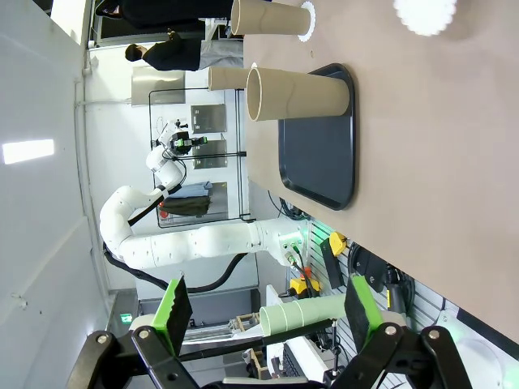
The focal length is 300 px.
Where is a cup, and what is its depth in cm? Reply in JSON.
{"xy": [278, 93], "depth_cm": 41.1}
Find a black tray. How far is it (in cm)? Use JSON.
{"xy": [316, 145], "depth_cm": 59.1}
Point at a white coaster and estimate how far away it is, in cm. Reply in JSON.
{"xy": [312, 19], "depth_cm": 52.6}
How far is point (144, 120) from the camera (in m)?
4.006
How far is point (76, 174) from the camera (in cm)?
365.2
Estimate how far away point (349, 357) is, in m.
0.775
